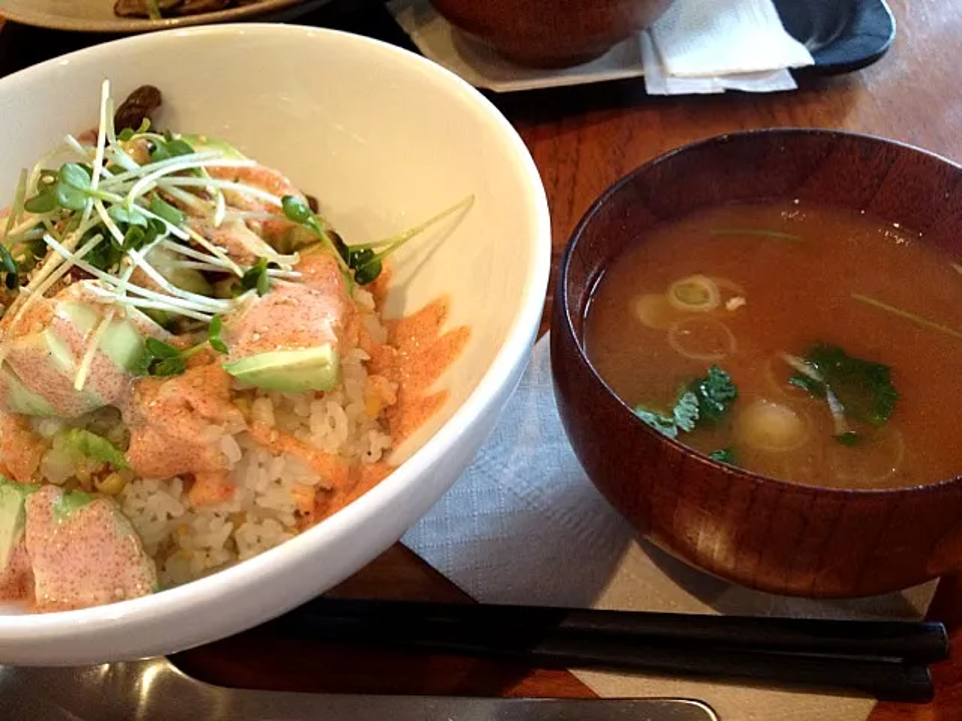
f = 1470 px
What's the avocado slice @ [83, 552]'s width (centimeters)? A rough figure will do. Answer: 3 centimeters
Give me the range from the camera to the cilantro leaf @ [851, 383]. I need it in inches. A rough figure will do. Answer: 15 inches
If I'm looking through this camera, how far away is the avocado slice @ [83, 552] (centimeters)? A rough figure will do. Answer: 37 centimeters
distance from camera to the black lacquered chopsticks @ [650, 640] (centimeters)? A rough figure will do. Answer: 37 centimeters
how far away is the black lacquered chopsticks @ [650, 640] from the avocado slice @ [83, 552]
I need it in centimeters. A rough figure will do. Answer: 14 centimeters
